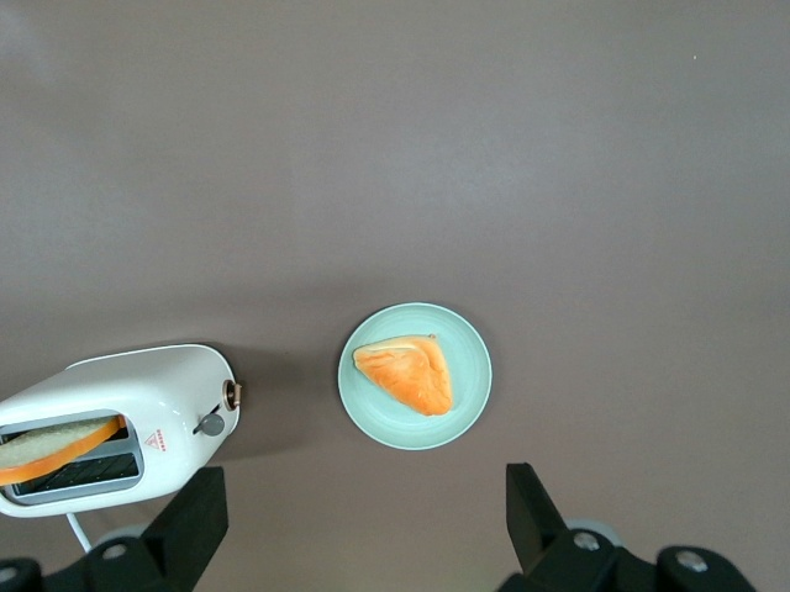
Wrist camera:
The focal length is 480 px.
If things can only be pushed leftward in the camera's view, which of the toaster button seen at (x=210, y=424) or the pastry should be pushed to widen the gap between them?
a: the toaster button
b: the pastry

a

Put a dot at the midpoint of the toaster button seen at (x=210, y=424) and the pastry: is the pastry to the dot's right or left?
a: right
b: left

a

